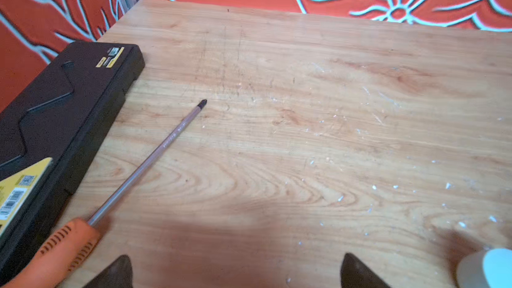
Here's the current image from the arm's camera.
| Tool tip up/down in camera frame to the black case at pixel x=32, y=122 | up |
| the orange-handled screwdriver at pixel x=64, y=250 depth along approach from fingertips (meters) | 0.025 |
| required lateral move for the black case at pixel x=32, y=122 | left |
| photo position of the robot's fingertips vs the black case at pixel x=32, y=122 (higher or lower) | lower |
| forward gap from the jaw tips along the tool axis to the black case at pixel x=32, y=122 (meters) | 0.114 |
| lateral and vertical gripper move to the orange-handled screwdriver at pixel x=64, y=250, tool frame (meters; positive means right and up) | [-0.106, -0.023] |
